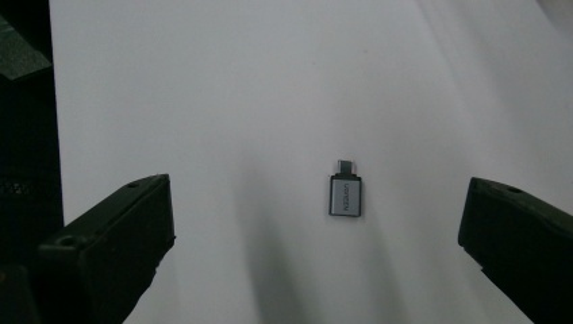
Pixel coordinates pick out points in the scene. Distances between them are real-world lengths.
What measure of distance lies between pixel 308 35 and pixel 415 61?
6.0 centimetres

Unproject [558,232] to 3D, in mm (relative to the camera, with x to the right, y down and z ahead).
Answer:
(57, 15, 61)

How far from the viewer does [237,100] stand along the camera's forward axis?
0.519 ft

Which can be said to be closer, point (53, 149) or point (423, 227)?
point (423, 227)

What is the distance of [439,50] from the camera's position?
0.160 meters

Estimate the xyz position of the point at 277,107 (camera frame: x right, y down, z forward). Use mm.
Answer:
(-4, -29, 156)

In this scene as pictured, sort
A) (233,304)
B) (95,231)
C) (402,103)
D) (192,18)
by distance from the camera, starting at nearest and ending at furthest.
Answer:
(95,231) < (233,304) < (402,103) < (192,18)

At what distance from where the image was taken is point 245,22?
0.171 metres

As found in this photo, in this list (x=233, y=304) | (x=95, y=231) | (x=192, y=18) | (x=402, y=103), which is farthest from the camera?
(x=192, y=18)

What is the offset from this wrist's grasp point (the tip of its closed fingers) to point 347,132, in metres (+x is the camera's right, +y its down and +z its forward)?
(0.023, -0.021, 0.038)

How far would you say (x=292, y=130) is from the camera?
0.152 meters

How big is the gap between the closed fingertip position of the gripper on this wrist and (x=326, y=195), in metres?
0.033

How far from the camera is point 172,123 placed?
15.7 cm

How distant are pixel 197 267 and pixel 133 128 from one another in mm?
81

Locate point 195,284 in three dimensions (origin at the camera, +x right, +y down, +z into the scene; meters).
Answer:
(-0.042, 0.056, 0.135)

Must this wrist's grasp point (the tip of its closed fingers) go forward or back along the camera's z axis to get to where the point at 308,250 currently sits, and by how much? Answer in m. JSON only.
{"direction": "forward", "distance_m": 0.024}

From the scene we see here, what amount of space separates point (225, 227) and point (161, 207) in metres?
0.063

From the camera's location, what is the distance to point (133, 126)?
15.7 cm

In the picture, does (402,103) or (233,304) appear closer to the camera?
(233,304)

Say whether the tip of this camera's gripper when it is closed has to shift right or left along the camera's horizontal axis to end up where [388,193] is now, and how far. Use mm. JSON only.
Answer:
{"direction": "right", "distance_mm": 40}

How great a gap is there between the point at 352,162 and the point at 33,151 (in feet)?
0.633

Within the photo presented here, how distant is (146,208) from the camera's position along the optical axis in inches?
2.91

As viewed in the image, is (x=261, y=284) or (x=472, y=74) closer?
(x=261, y=284)

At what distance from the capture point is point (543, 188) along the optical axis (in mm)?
138

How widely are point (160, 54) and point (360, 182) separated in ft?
0.435

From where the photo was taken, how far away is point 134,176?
0.492 ft
